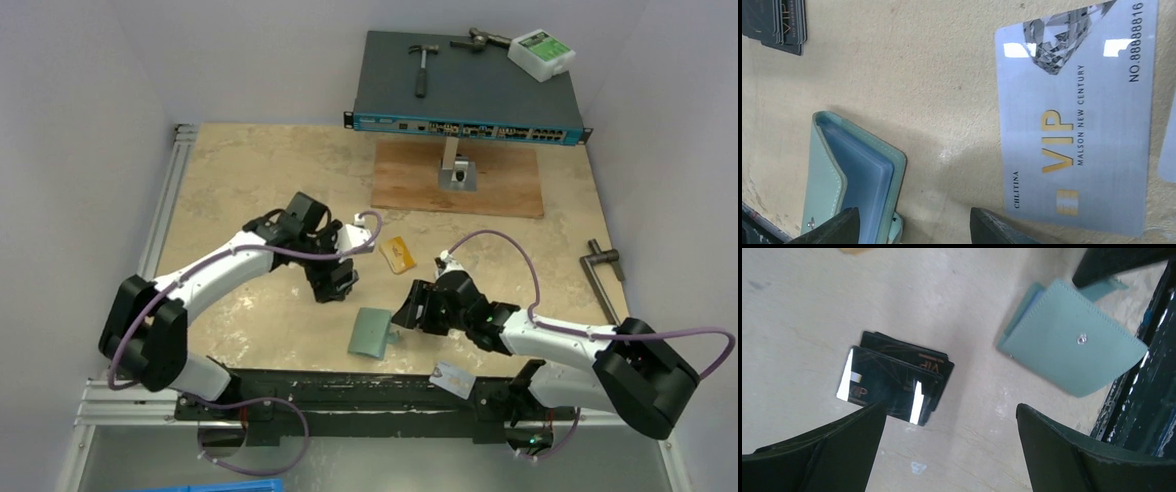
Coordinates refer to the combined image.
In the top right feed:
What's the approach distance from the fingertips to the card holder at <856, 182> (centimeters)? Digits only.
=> 3.6
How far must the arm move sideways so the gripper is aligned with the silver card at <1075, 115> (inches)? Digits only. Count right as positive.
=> 2.5
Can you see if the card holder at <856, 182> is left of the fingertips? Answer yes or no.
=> yes
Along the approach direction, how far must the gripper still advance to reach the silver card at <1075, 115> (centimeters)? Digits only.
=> 0.9
